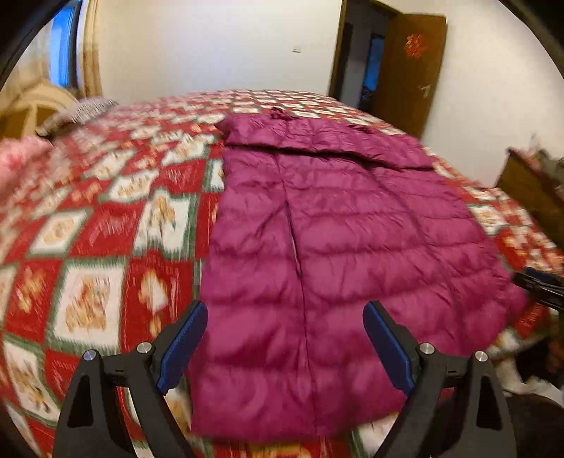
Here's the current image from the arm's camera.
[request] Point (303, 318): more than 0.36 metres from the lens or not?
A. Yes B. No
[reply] B
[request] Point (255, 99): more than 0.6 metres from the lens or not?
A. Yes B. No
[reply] A
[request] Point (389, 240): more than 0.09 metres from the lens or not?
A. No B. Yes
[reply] B
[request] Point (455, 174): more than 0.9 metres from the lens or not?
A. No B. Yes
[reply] A
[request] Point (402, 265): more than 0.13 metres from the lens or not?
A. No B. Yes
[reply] B
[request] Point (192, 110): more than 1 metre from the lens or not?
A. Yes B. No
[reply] B
